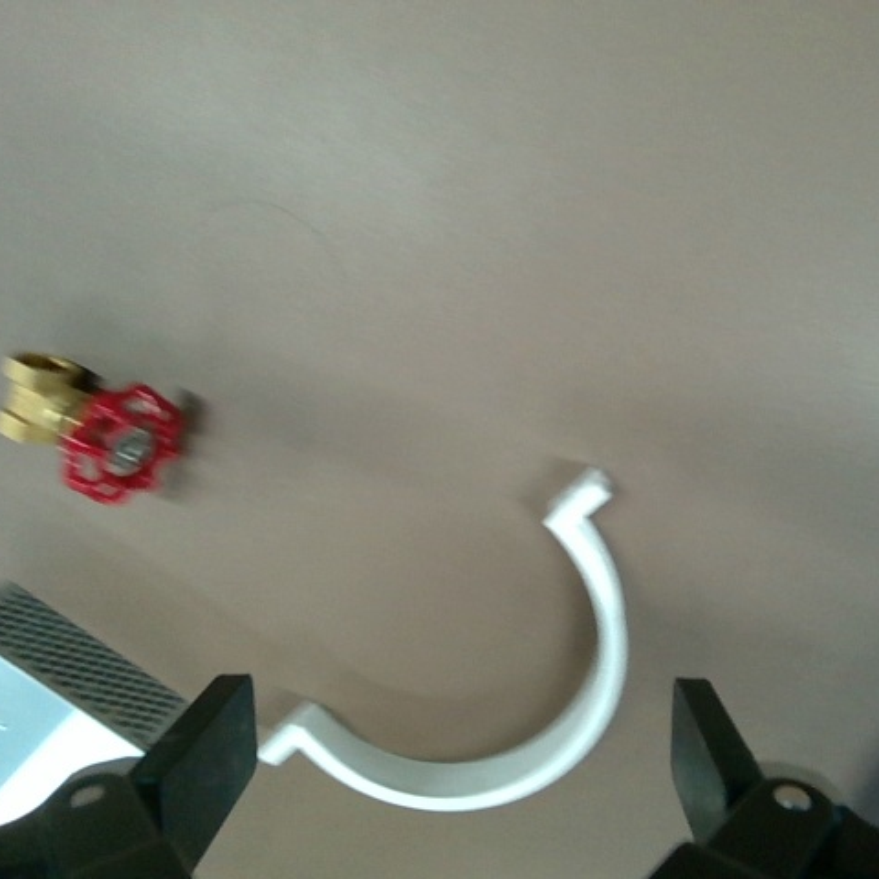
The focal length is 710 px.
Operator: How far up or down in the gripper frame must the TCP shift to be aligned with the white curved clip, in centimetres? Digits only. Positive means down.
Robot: +10.1
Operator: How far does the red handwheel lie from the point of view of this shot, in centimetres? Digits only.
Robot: 27.9
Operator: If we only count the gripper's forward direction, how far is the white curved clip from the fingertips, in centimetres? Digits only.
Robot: 14.3
